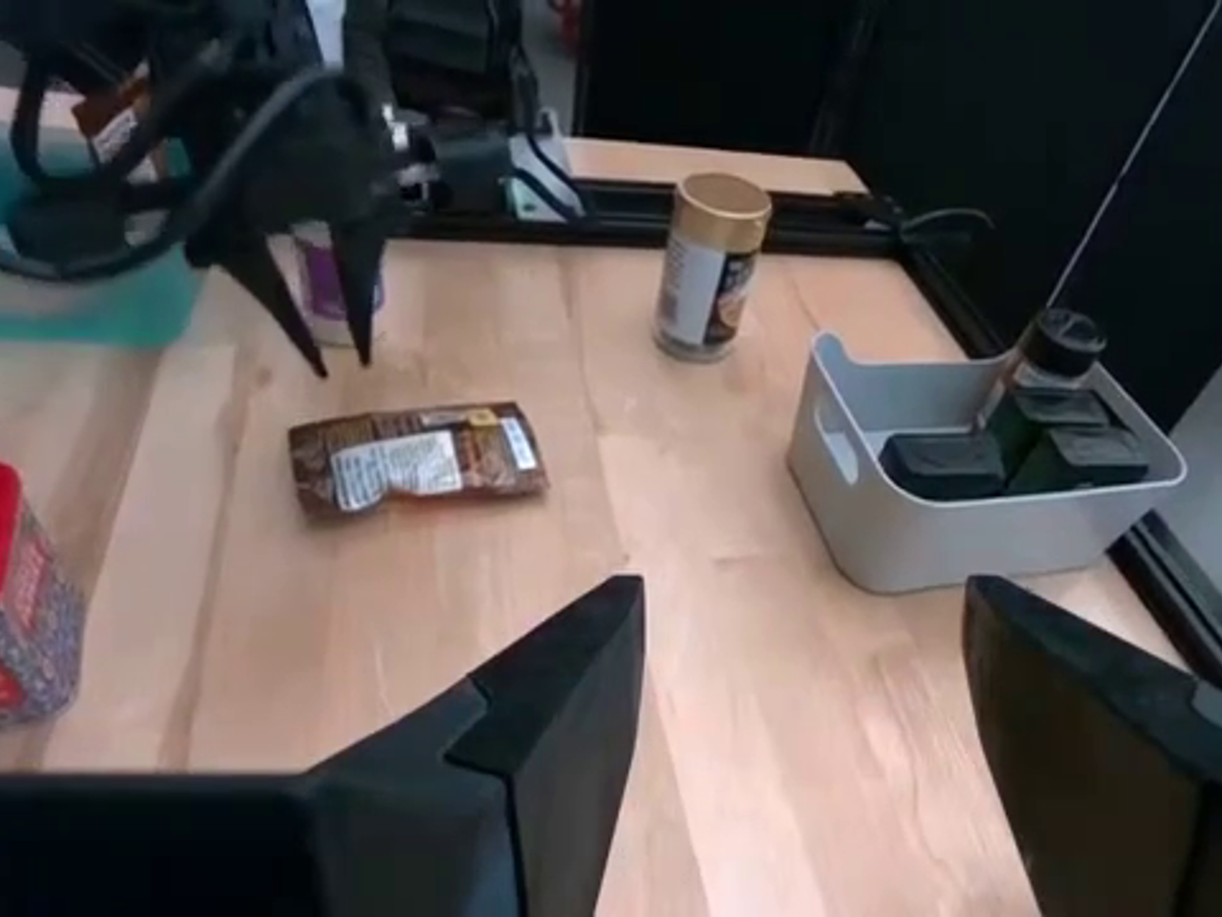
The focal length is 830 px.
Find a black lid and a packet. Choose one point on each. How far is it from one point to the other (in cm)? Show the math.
Black lid: pixel (1062, 342), depth ≈ 47.4 cm
Packet: pixel (456, 449), depth ≈ 44.0 cm
Offset across the image ≈ 34.3 cm
Depth offset = 47.4 - 44.0 = 3.4 cm
Distance = √(offset across the image² + depth offset²) = √(34.3² + 3.4²) = 34.5 cm
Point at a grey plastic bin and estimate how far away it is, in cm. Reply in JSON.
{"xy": [910, 543], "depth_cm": 42.1}
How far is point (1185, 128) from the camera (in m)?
1.452
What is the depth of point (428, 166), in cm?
35.1
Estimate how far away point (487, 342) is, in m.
0.531
